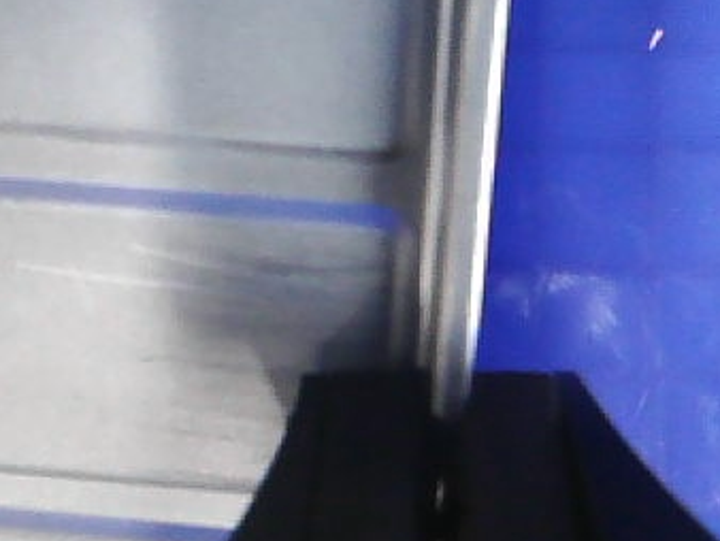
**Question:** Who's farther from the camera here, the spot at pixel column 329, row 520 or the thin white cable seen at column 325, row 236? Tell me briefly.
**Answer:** I don't see the thin white cable anywhere in the frame.

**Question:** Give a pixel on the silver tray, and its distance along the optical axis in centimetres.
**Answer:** column 67, row 107, 12.3 cm

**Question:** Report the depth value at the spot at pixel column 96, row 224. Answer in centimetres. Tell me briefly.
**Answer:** 12.6 cm.

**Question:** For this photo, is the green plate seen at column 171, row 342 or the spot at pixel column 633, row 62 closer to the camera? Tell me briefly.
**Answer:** I'd need a view that shows the green plate, and this one doesn't.

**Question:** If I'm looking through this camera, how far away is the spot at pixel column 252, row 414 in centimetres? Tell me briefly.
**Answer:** Approximately 13.0 cm.

